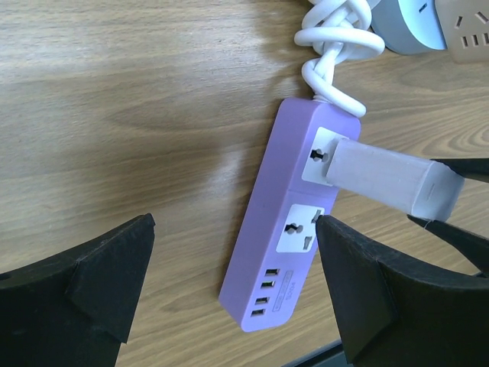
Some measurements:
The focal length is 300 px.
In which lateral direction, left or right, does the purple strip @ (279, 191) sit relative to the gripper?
Horizontally, the purple strip @ (279, 191) is offset from the gripper to the right.

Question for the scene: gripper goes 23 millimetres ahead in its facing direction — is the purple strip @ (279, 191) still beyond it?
Yes.

